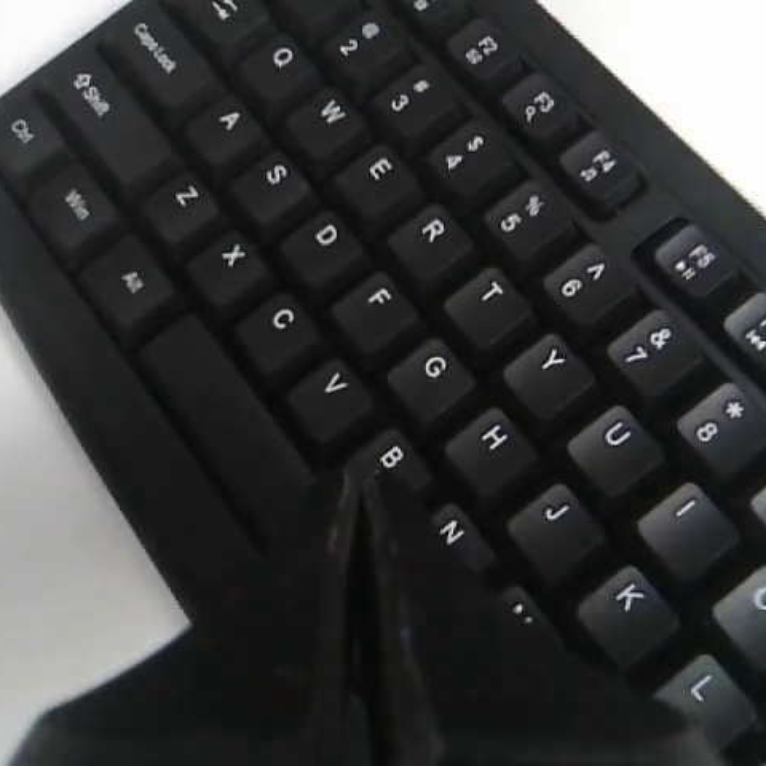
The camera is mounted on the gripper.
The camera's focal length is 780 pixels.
For the keyboard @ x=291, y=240, what's the left/right correction for the gripper? Left by 1.3 centimetres.
how far do the fingers have to go forward to get to the keyboard 7.1 centimetres.
